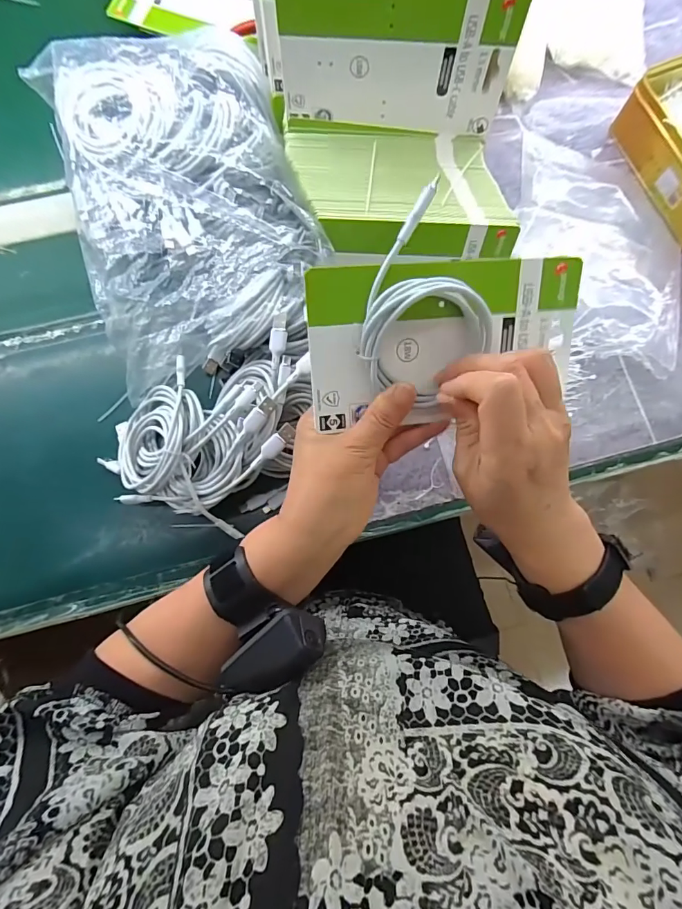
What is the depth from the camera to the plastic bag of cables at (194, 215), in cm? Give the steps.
Opposite edges: (105, 37), (223, 361)
True size across the line of sight ~ 32.5 cm
Size in pixels = sqrt((223 - 105)**2 + (361 - 37)**2) = 345 px
Focal length ~ 430 px
Distance from the camera = focal length * true size / size in pixels = 430 * 32.5 / 345 = 40.5 cm
